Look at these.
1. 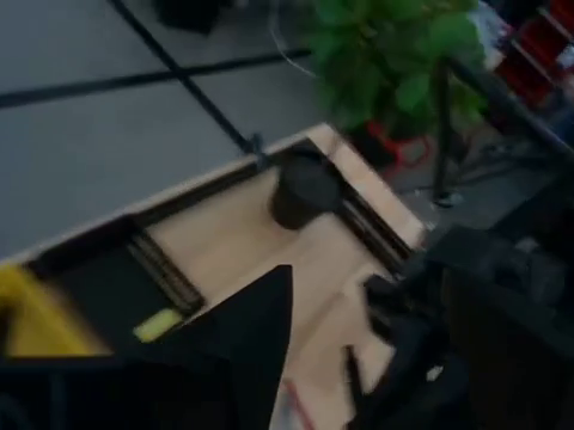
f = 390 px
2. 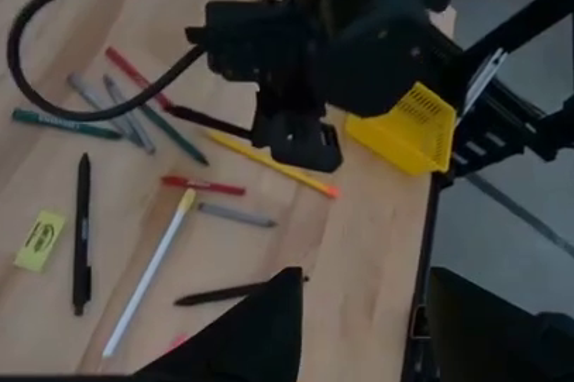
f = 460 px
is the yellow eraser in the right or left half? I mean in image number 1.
left
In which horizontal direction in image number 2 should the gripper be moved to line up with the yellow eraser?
left
